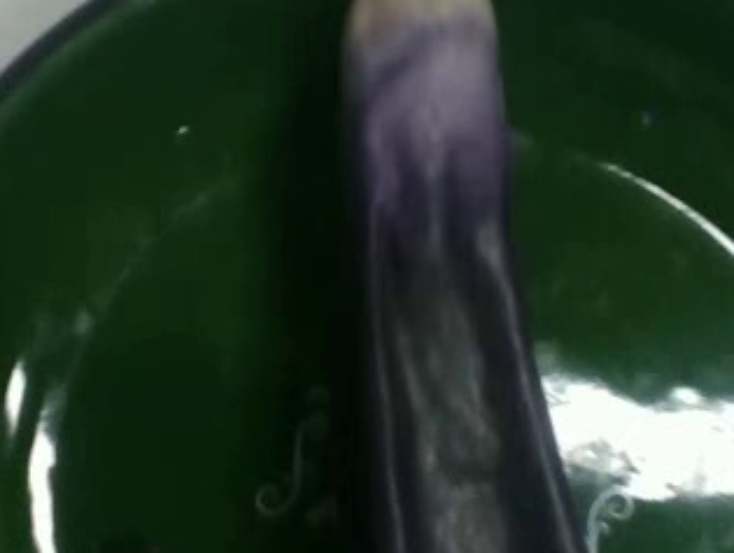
Operator: What's the depth to pixel <548, 495> in centimeters? No need to be exact. Format: JSON
Robot: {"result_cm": 24}
Operator: What's the depth to pixel <103, 171> in centimeters? No need to be exact. Format: JSON
Robot: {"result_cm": 27}
Operator: What's the depth to pixel <292, 463> in centimeters? No need to be exact. Format: JSON
Robot: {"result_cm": 27}
Operator: What's the depth to pixel <392, 523> in centimeters? No need to be exact. Format: JSON
Robot: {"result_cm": 23}
Operator: What's the depth to pixel <679, 183> in centimeters? No need to be exact. Format: JSON
Robot: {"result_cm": 30}
Operator: What's the depth to pixel <551, 148> in centimeters? No need to be exact. Format: JSON
Robot: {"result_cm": 30}
Operator: In this picture, how far from the camera is pixel <413, 465> in centimeters? No need to be exact. Format: JSON
Robot: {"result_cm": 24}
